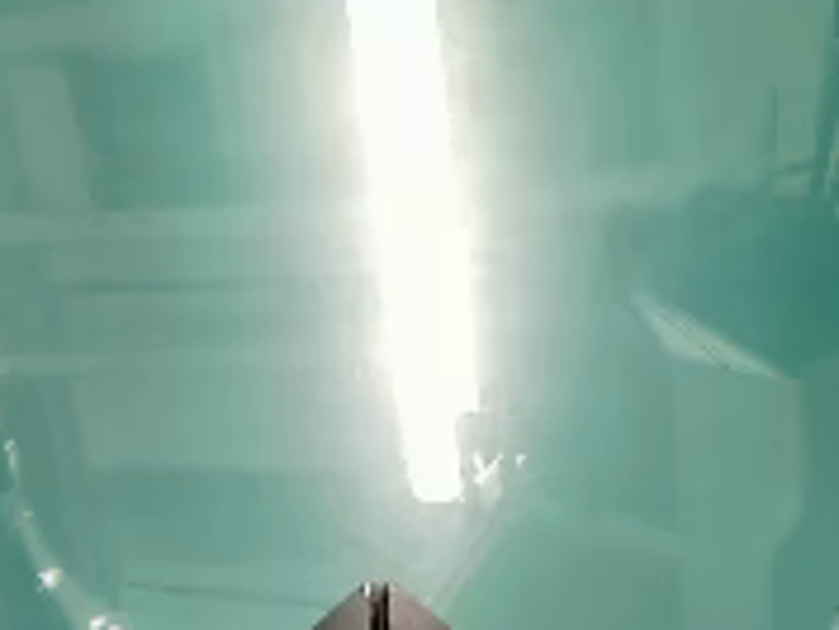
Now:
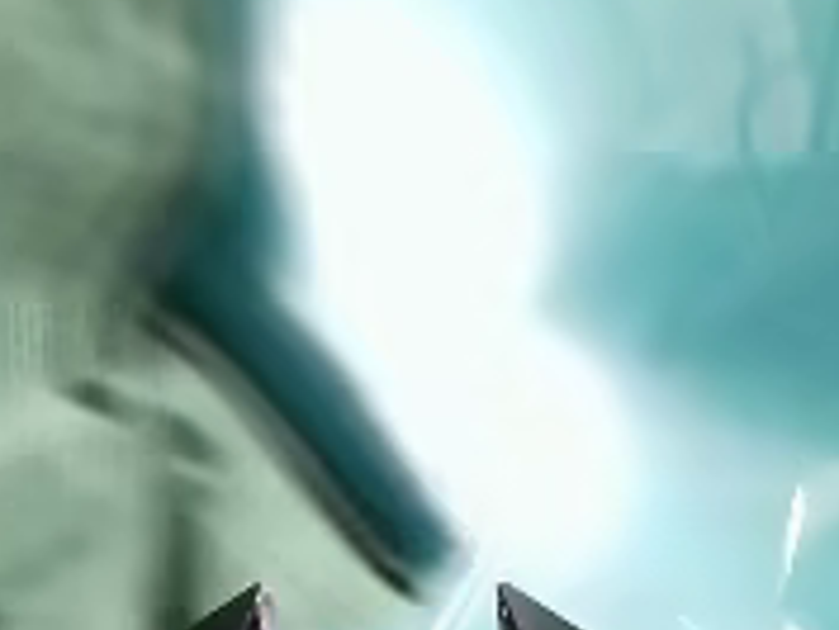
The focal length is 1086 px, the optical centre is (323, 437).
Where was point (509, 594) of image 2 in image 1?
on the gripper
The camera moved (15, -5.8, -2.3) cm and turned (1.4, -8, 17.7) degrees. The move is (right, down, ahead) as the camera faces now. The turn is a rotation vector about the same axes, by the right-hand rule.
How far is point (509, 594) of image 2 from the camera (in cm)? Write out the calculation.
In image 1: it moves with the camera, so can't triangulate
Estimated depth ≈ 16.2 cm
